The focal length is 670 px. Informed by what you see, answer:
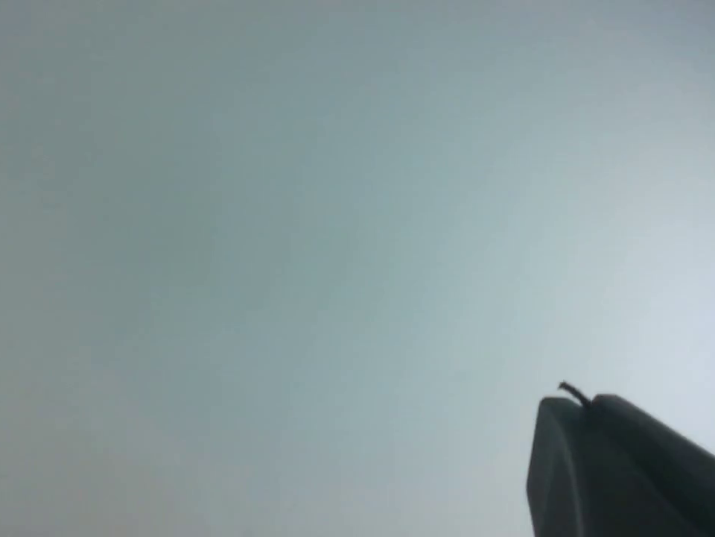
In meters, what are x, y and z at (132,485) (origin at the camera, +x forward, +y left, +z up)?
(0.764, 0.259, -0.250)

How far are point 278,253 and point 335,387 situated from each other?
0.17m

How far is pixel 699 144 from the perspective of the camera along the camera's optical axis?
2.969ft

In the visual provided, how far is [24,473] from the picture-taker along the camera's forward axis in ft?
2.42

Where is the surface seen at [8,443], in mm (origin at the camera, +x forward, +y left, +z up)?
(729, 387, -194)

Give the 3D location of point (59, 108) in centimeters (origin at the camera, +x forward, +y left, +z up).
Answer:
(71.6, 32.3, 17.3)

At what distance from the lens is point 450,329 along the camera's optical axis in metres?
0.83

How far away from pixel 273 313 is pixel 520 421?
0.34 meters

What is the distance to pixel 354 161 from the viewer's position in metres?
0.79

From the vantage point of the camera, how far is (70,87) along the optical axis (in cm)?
71.8

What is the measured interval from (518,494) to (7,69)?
0.78 m

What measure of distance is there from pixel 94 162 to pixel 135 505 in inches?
15.50

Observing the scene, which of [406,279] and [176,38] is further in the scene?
[406,279]

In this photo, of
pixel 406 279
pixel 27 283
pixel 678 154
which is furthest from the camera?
pixel 678 154

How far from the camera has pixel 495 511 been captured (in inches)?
34.05

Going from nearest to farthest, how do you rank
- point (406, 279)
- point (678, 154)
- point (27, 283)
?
point (27, 283)
point (406, 279)
point (678, 154)

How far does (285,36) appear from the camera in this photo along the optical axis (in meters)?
0.77

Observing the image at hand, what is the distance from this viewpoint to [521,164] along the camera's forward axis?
845 mm

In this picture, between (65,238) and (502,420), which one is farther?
(502,420)

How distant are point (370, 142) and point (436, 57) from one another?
130mm

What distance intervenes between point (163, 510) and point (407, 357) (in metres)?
0.34

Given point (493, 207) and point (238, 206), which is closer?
point (238, 206)

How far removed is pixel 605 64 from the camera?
866 mm
